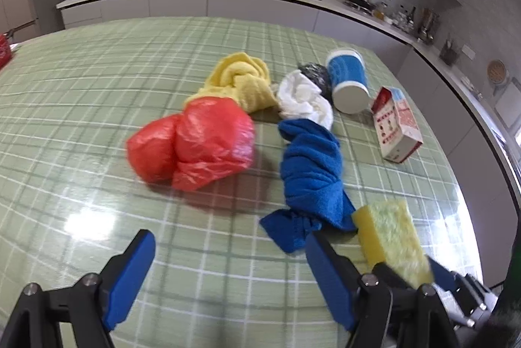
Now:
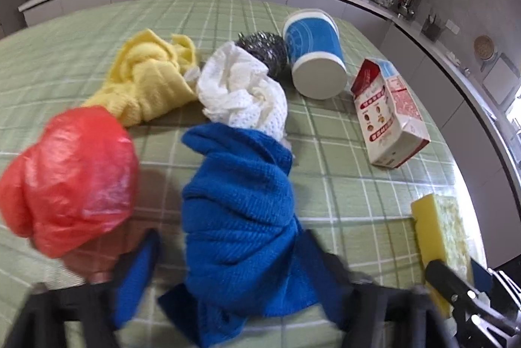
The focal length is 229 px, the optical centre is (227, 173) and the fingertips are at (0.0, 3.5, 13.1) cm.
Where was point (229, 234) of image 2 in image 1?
[315, 174]
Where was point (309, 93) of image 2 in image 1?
[343, 109]
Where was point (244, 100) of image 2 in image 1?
[309, 109]
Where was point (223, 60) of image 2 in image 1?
[292, 81]
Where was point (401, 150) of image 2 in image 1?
[402, 148]
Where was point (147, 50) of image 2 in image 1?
[245, 68]
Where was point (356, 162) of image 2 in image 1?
[373, 156]
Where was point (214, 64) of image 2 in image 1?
[286, 83]
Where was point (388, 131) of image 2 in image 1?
[394, 136]
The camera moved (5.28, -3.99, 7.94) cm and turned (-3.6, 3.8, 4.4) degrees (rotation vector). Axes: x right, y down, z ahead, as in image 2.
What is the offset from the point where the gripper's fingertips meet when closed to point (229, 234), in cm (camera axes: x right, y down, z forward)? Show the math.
Match in image 1: (315, 174)
Lens distortion: small
With the camera's turn undone = (315, 174) rotated by (3.6, -3.8, -4.4) degrees = (297, 154)
Parallax in y = 154 − 234 = -80 px
Pixels from centre = 154 − 173 = -19 px
Depth = (focal length × move down − pixels from centre × move ahead) ÷ parallax = (229 × (-3.99) − (-19) × 7.94) ÷ (-80) = (-913.71 − (-150.86)) ÷ (-80) = -762.85 ÷ (-80) = 9.5 cm
Right of the camera = (x − centre x) × depth ÷ focal length = (229 − 227) × 9.5 ÷ 229 = 0.1 cm
Down from the camera = (y − centre y) × depth ÷ focal length = (234 − 173) × 9.5 ÷ 229 = 2.5 cm
From the fingertips = (right, down, depth) − fingertips = (0.1, 2.5, 9.5) − (0.0, 3.5, 13.1) = (0.1, -1.0, -3.6) cm
Between the fingers? maybe
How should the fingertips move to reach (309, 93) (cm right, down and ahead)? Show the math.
Match in image 1: (343, 109)
Lens distortion: too large to triangulate
Depth ≈ 19.1 cm
Right of the camera ≈ 7.5 cm
Down from the camera ≈ -7.4 cm
From the fingertips = (right, down, depth) − fingertips = (7.5, -7.4, 19.1) − (0.0, 3.5, 13.1) = (7.5, -10.9, 6.0) cm
Between the fingers? no
